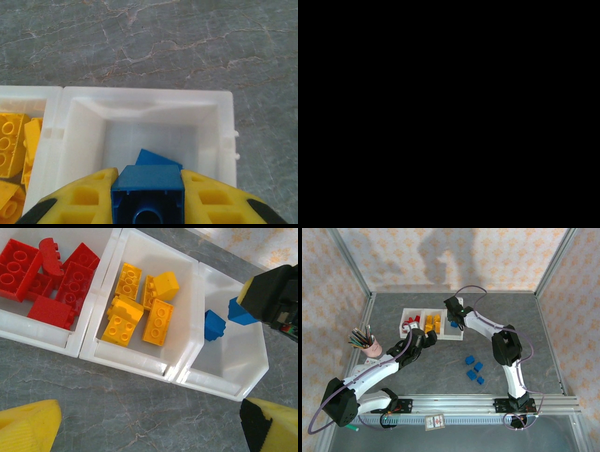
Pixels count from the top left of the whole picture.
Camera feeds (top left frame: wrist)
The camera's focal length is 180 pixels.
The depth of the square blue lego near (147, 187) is 74 mm.
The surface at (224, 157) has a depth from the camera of 112 mm.
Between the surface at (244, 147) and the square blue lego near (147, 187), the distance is 149 mm.
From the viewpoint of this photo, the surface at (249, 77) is 205 mm away.
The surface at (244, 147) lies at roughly 186 mm from the camera.
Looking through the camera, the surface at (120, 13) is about 245 mm away.
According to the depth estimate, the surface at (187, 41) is 224 mm from the camera.
